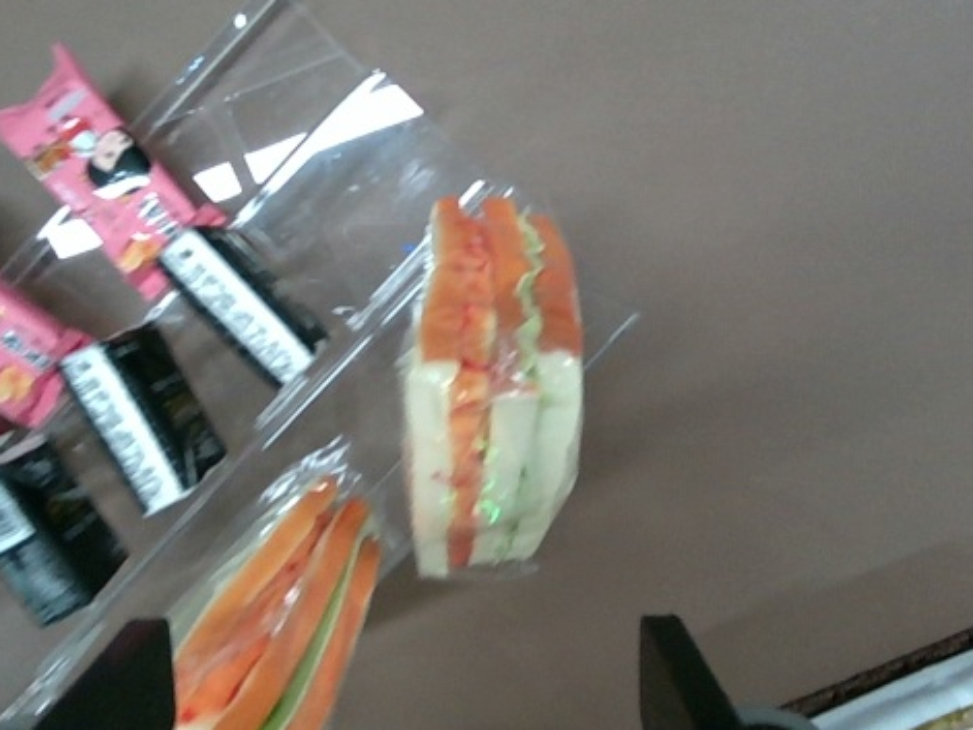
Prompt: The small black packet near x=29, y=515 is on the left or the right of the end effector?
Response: left

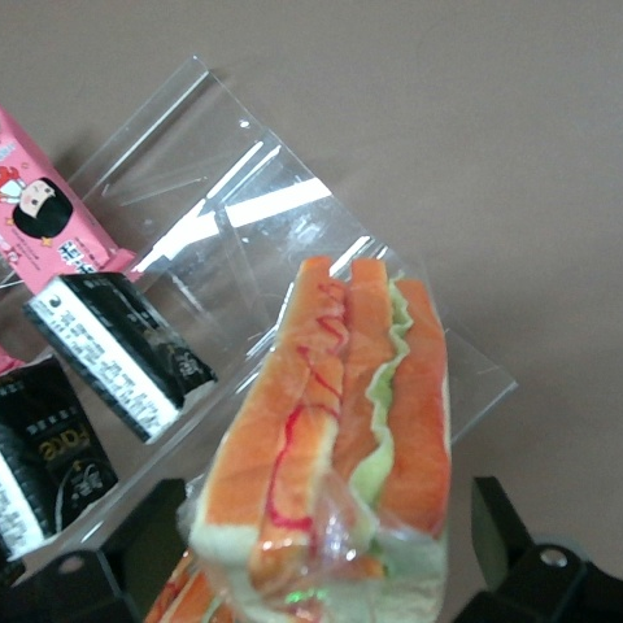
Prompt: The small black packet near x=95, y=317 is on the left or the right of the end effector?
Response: left

